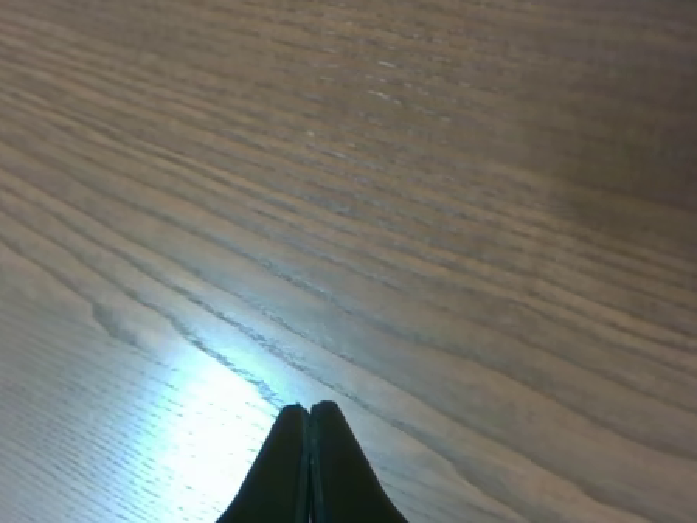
(1) Estimate the real-world distance between the spot at pixel (649,408) and the spot at pixel (266,131).
Solution: around 18.1 cm
(2) What is the depth value of the spot at pixel (572,418)?
Solution: around 19.4 cm
(3) Give the depth of the spot at pixel (438,227) relative to the camera.
Solution: around 20.1 cm
(4) Quick one: depth of the spot at pixel (48,61)?
Solution: around 23.4 cm
(5) Need depth of the spot at pixel (460,452) from the camera.
Solution: around 20.2 cm
(6) How far off is the spot at pixel (359,422) from whoever took this picture?
Solution: around 21.0 cm
(7) What is the distance between the camera and the spot at pixel (649,408)?
Solution: around 18.9 cm
(8) Give me the range from the camera to the spot at pixel (266,131).
Solution: around 21.4 cm
